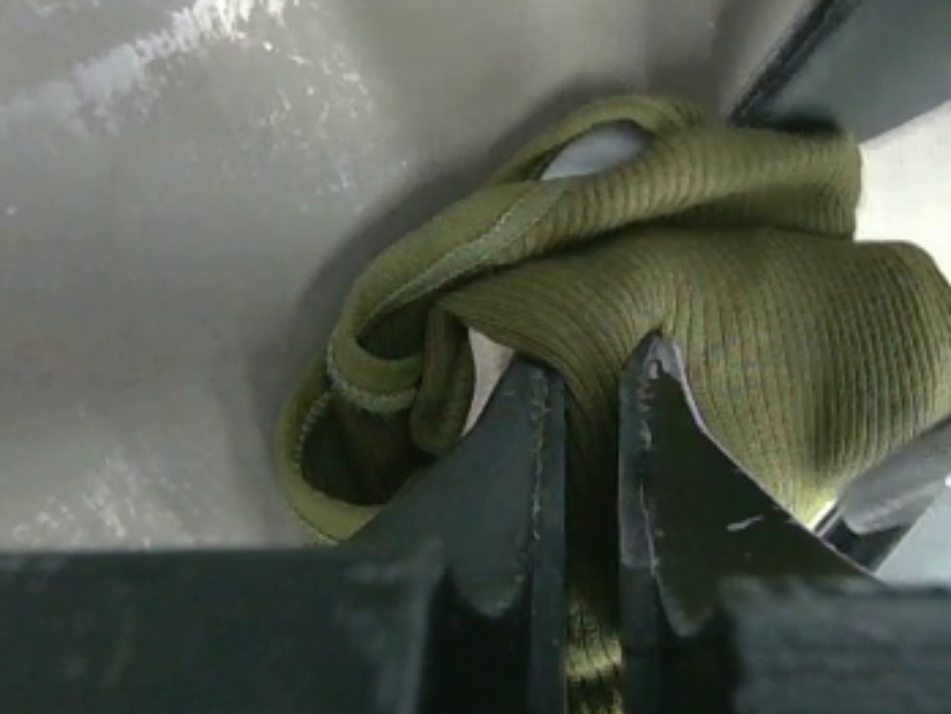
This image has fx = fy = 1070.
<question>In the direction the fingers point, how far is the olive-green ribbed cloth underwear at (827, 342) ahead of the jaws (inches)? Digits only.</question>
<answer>0.3</answer>
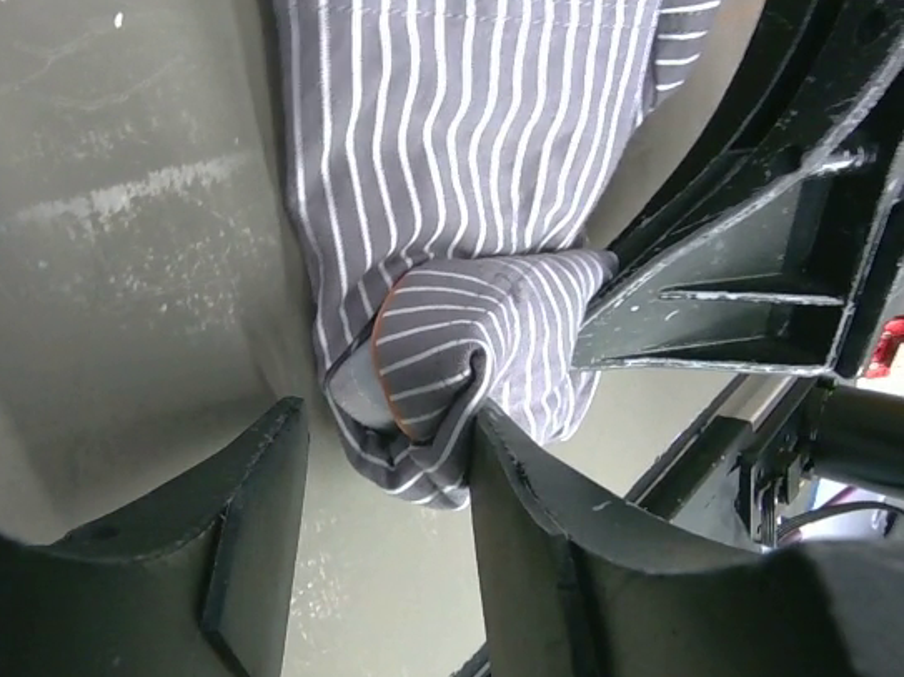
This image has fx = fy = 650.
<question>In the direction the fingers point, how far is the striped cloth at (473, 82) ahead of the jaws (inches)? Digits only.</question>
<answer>2.2</answer>
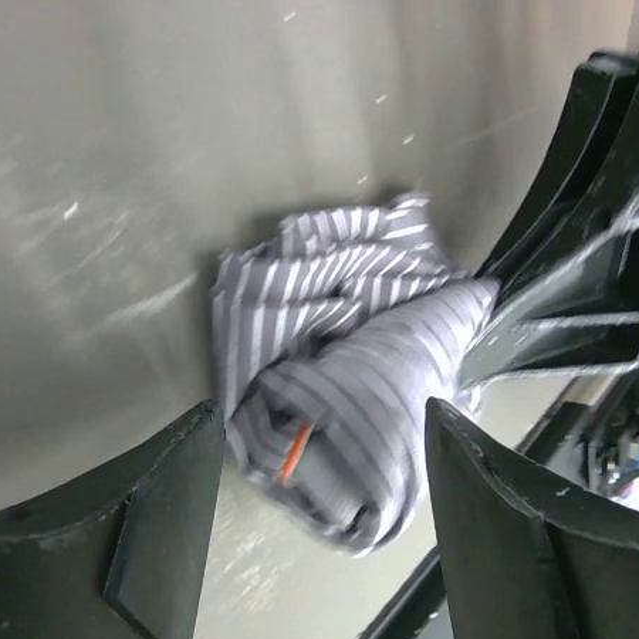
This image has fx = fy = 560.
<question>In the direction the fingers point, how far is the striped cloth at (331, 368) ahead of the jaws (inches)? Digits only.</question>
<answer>0.6</answer>
